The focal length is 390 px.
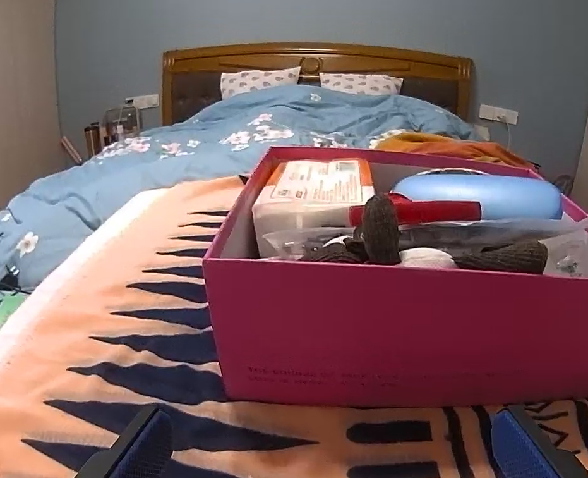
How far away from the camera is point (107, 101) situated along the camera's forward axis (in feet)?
7.667

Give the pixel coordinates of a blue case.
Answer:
(483, 198)

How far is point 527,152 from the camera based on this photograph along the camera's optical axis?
2092mm

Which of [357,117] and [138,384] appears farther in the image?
[357,117]

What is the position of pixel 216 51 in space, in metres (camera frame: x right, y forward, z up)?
(-0.473, 2.081, 1.114)

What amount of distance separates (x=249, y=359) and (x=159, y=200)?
42.3 cm

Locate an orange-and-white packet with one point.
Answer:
[312, 198]

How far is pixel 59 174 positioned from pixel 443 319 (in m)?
1.387

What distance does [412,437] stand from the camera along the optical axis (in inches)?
8.08

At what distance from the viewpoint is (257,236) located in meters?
0.304

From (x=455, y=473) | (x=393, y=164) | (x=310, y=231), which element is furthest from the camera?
(x=393, y=164)

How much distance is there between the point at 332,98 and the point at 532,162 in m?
1.383

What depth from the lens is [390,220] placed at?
0.201 meters

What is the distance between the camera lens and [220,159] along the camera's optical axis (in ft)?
3.279

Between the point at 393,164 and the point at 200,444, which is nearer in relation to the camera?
the point at 200,444

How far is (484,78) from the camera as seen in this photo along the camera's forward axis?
196.4 cm

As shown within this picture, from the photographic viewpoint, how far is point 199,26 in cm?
207.7

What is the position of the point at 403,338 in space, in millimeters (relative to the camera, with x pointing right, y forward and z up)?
(60, 201, -54)

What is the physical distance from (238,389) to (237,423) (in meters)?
0.022
